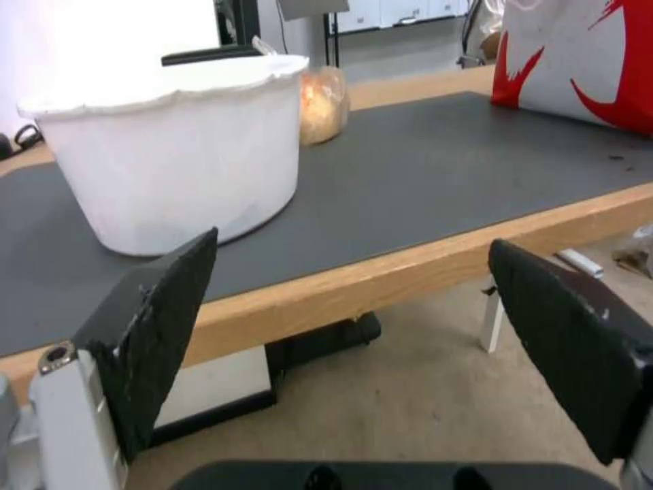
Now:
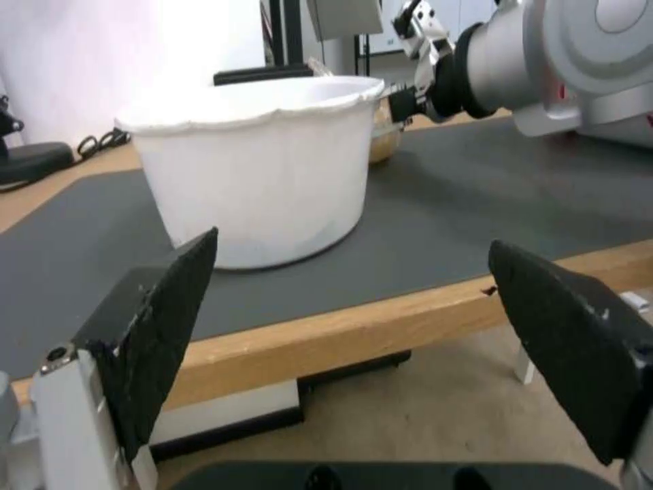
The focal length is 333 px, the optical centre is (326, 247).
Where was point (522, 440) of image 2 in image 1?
[485, 406]
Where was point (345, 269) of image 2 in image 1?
[269, 249]
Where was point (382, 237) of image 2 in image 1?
[312, 216]
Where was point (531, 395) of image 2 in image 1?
[495, 363]
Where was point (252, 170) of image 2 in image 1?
[162, 153]
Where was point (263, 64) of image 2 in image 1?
[217, 45]
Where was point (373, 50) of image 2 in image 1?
[341, 29]
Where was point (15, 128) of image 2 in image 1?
out of view
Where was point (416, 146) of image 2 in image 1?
[364, 124]
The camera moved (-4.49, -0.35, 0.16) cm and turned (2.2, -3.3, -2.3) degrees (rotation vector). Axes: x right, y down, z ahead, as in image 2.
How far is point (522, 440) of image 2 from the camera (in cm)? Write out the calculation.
Match in image 1: (485, 406)
Lens distortion: small, but non-square pixels can throw off triangulation
Estimated depth ~ 97.3 cm
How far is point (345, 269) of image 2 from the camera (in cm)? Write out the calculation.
Match in image 1: (269, 249)
Lens distortion: small
Corrected for the turn = (269, 249) rotated by (-2.2, 3.3, 2.3) degrees = (288, 260)
Shift in x = 288 - 345 = -57 px
Pixels from centre = 288 - 326 = -38 px
Depth = (focal length * move right - pixels from centre * move ahead) / shift = (333 * (-4.49) - (-38) * 0.16) / (-57) = (-1495.17 - (-6.08)) / (-57) = -1489.09 / (-57) = 26.1 cm
